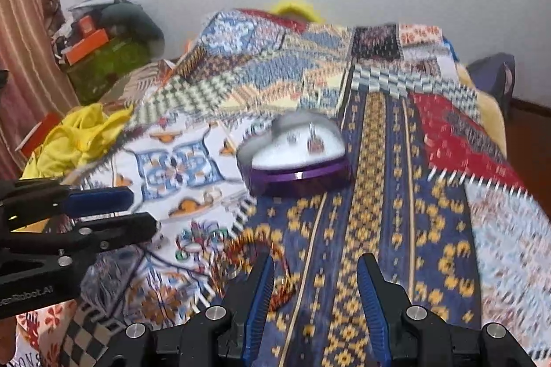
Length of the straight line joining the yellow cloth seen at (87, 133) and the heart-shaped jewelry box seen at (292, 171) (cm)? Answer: The 3D distance between the yellow cloth seen at (87, 133) and the heart-shaped jewelry box seen at (292, 171) comes to 65.5 cm.
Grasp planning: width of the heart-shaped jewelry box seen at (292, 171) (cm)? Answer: The heart-shaped jewelry box seen at (292, 171) is approximately 9.3 cm in width.
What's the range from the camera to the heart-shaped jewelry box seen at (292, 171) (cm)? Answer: From the lens, the heart-shaped jewelry box seen at (292, 171) is about 21.6 cm away.
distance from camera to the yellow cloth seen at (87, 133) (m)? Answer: The camera is separated from the yellow cloth seen at (87, 133) by 0.513 m.
